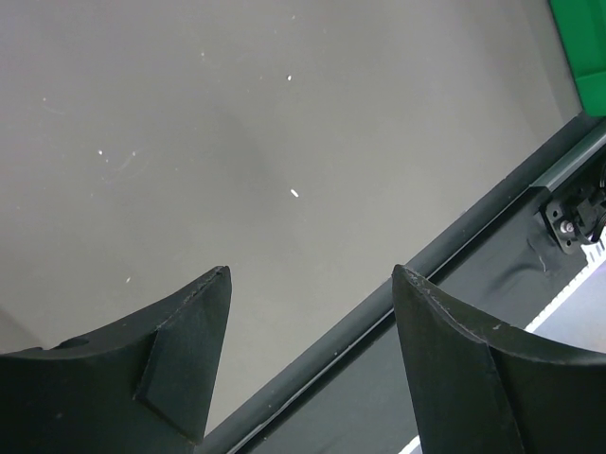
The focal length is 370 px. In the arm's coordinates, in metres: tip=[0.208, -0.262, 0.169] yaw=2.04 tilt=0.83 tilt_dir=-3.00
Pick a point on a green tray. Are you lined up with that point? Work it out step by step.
Green tray: at (579, 18)
Going straight down, the gripper lands at: (249, 235)
Gap right in the picture ≈ 0.308 m
Gap up in the picture ≈ 0.192 m
Picture right, in the arm's axes = (cos(yaw), sin(yaw)) = (cos(2.04), sin(2.04)) = (-0.452, 0.892)
Picture up, in the arm's axes = (-sin(yaw), cos(yaw)) = (-0.892, -0.452)
Move = gap right · picture right + gap up · picture up = 0.308 · (-0.452, 0.892) + 0.192 · (-0.892, -0.452) = (-0.310, 0.188) m
Goal = tip + move = (0.208, -0.262) + (-0.310, 0.188) = (-0.102, -0.074) m
Length of the move = √((-0.310)² + 0.188²) = 0.363 m
Lined up (within 0.02 m)? 0.363 ≥ 0.02, so no
